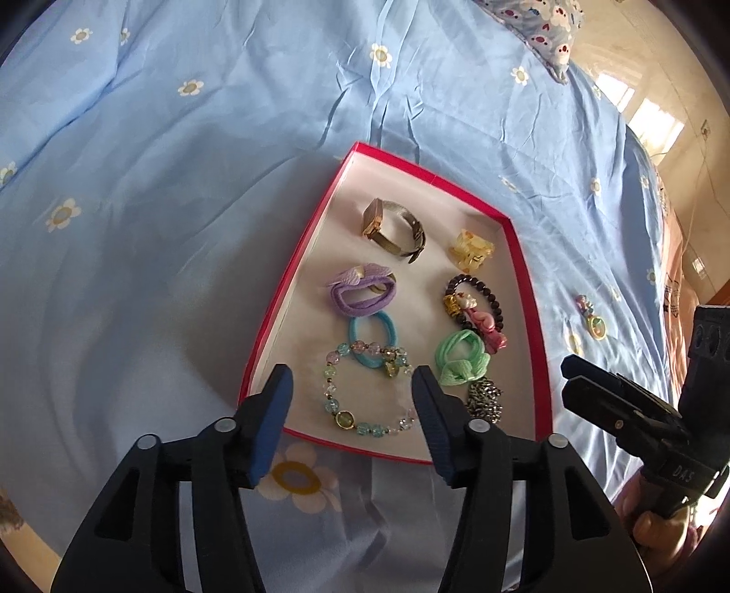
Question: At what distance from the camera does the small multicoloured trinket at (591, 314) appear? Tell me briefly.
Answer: I'd estimate 0.296m.

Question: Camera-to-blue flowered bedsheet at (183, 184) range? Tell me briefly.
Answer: Roughly 0.217m from the viewpoint.

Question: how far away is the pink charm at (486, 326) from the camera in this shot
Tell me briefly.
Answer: I'd say 0.202m.

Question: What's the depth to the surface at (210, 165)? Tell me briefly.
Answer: Depth: 0.239m.

